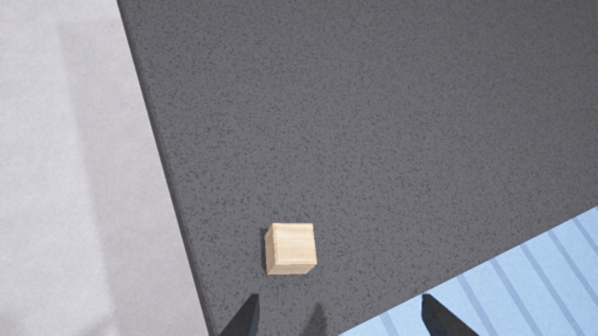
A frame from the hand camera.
- How far sideways must you move the gripper to be aligned with the cube? Tell me briefly.
- Something like 2 cm left.
- From the camera, how far is the cube? Tell me briefly.
- Depth: 24 cm.
